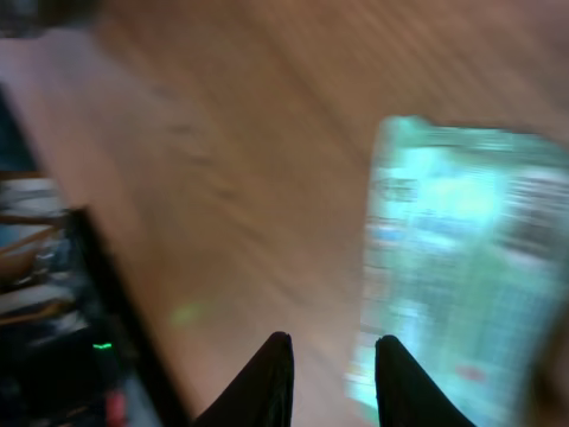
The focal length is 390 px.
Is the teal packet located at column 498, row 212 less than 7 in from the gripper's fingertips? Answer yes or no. yes
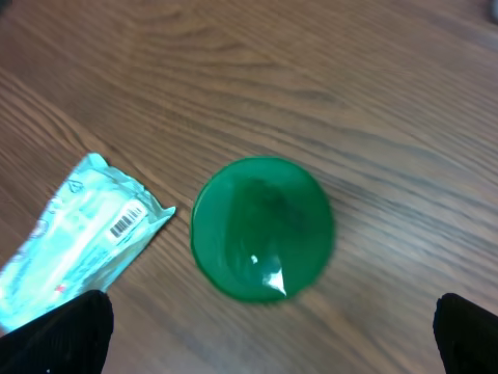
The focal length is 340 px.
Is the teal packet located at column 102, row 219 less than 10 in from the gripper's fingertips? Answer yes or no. yes
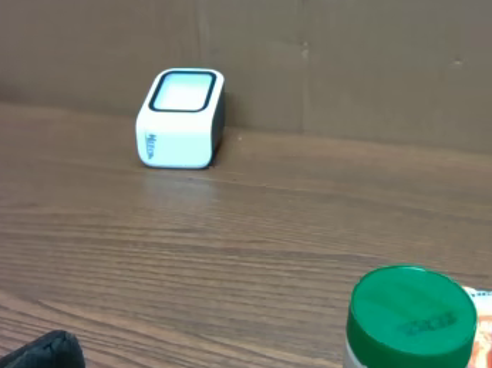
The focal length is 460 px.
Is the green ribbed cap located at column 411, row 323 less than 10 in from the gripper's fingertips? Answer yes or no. yes
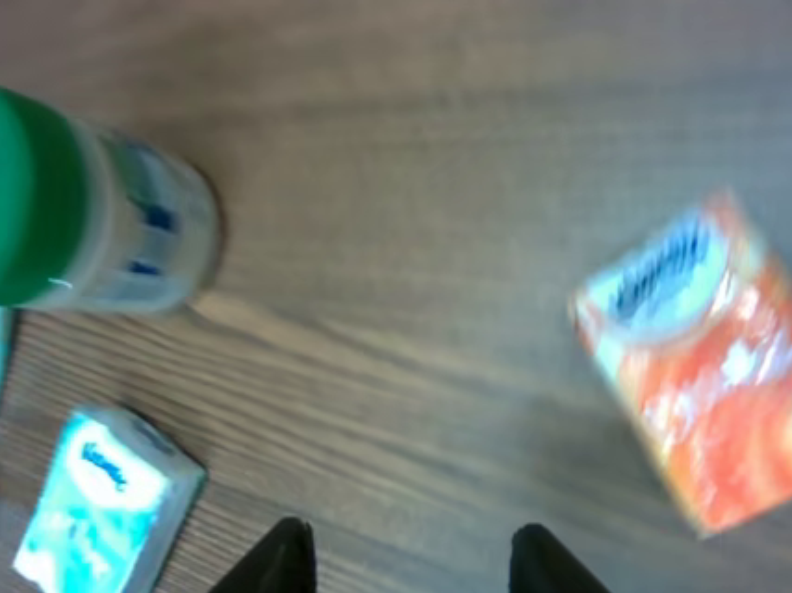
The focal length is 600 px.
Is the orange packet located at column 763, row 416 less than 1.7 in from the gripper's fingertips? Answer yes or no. no
